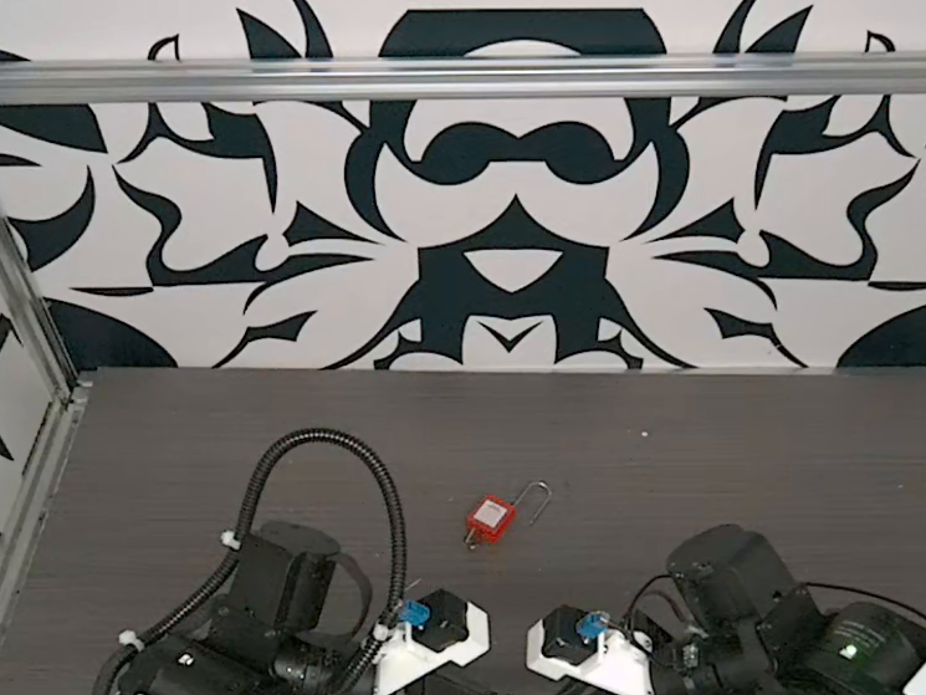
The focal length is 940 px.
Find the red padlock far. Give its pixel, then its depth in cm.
(492, 515), 108.1 cm
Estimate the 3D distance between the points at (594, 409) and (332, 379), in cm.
35.2
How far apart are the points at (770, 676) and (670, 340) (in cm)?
75.1
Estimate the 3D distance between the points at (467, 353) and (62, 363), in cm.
53.9
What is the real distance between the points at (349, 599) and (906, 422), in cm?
86.8
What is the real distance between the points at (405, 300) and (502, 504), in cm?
30.3
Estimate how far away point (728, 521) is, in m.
0.630
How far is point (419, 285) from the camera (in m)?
1.184
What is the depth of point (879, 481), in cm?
113.4
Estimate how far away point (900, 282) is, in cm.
121.1
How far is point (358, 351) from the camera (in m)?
1.265
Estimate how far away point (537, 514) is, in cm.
109.5
